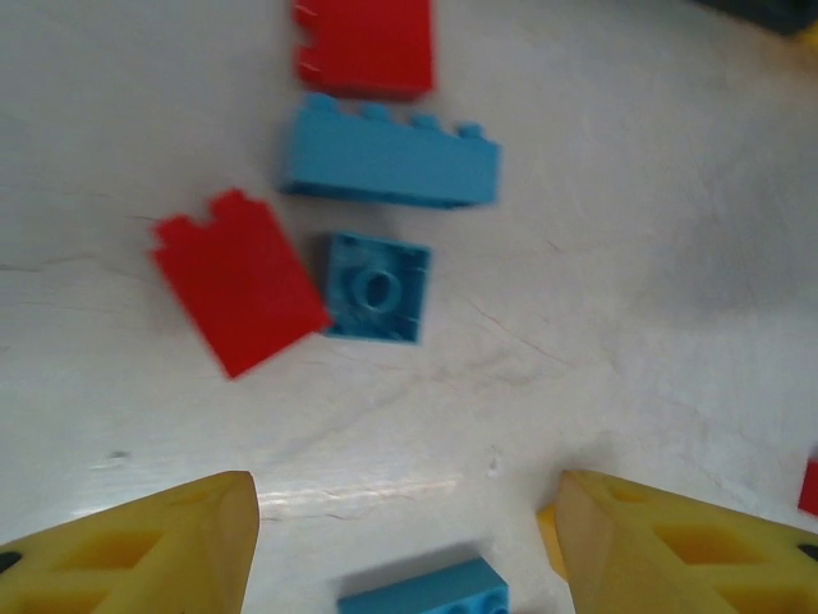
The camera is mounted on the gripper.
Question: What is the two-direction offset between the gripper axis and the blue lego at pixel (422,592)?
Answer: 0.7 centimetres to the right; 10.6 centimetres down

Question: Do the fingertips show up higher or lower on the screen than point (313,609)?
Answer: higher

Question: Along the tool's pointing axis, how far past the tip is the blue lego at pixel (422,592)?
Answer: 5.4 centimetres

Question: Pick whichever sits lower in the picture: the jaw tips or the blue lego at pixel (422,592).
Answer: the blue lego at pixel (422,592)

